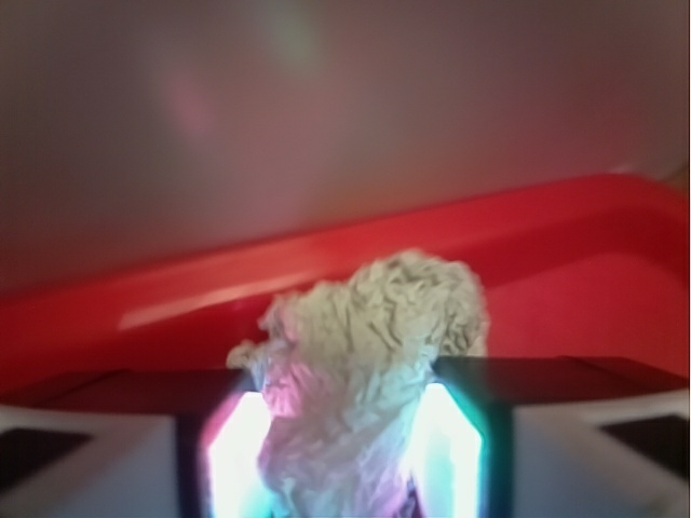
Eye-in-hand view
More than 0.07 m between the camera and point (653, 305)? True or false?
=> True.
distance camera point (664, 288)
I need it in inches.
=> It's roughly 4.3 in from the lens.
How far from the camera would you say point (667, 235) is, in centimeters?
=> It's 10.7 cm away.
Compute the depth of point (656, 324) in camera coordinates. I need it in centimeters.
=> Approximately 10.5 cm.
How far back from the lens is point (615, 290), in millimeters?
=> 106 mm or so.
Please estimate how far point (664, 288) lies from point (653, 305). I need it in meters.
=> About 0.009 m apart.
